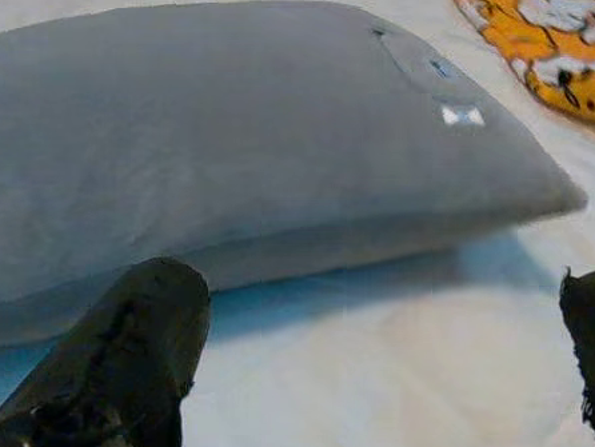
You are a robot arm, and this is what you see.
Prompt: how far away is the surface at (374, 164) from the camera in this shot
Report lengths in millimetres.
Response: 277 millimetres.

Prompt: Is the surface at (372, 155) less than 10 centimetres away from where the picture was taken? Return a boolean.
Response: False

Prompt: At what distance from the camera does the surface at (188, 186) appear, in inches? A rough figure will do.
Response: 10 inches.

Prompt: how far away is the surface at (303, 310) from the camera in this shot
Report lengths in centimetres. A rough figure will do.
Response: 34 centimetres.

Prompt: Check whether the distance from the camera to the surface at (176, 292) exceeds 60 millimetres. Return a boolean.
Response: True

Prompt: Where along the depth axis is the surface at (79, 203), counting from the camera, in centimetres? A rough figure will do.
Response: 25 centimetres.

